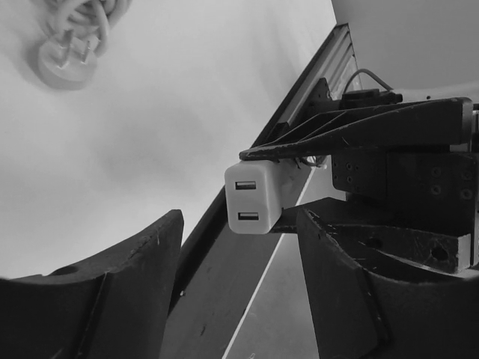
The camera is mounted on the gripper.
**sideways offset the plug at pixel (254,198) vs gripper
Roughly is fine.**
0.01 m right.

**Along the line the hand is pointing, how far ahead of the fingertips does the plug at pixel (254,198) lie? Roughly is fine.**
0.02 m.

